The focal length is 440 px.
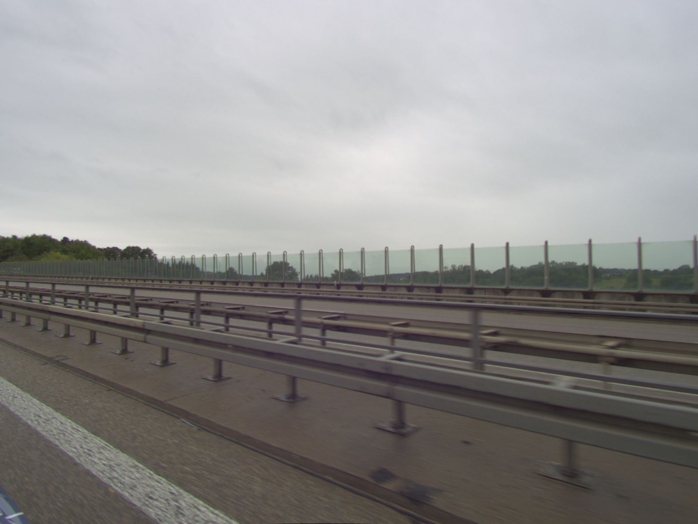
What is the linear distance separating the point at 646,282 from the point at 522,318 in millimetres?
6639

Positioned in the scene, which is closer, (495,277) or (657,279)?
(657,279)

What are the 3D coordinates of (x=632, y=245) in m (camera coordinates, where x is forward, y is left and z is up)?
(21.17, -13.24, 0.76)

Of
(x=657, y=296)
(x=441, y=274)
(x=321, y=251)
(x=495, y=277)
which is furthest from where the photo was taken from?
(x=321, y=251)

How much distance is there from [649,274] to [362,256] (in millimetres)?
16308

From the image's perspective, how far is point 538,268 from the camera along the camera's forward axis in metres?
23.6

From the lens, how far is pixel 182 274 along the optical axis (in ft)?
150

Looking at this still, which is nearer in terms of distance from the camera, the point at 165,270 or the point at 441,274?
the point at 441,274

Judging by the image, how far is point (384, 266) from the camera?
2944cm

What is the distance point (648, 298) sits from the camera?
2058cm

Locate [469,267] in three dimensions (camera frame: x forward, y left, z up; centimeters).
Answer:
(2586, -699, -33)

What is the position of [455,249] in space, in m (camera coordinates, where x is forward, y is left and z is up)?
(26.57, -6.36, 0.71)

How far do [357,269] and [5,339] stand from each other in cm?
2376

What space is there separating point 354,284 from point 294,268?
6205 millimetres

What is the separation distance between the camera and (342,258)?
32.1 metres

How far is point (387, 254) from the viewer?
29.6 m

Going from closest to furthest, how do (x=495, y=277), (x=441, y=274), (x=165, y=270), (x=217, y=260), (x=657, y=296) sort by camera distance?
(x=657, y=296) < (x=495, y=277) < (x=441, y=274) < (x=217, y=260) < (x=165, y=270)

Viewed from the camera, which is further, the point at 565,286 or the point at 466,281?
the point at 466,281

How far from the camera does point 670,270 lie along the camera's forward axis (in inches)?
796

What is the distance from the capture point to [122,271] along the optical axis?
178 feet

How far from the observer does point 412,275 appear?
28.3 m

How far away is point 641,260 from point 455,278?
29.8 ft

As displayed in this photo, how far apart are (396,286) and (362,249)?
3.87 meters
